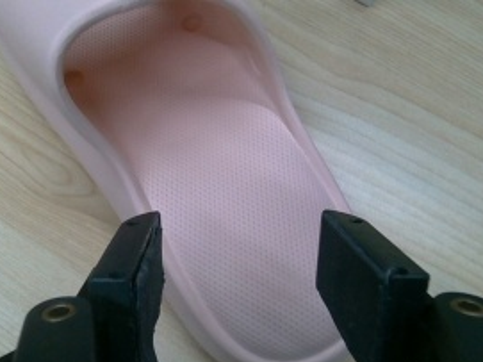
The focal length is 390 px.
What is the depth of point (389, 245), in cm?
8.1
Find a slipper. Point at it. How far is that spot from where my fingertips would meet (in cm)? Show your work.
Where the fingertips would meet: at (240, 236), depth ≈ 11.2 cm
Slipper: at (148, 75), depth ≈ 18.9 cm
Ahead = object depth - fingertip depth = 18.9 - 11.2 = 7.7 cm
Right of the fingertips ≈ -3.9 cm
Down from the fingertips ≈ -7.4 cm
Straight-line distance = √(ahead² + right² + down²) = √(7.7² + (-3.9)² + (-7.4)²) = 11.4 cm
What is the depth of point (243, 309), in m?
0.15
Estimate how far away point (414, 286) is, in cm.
7.0
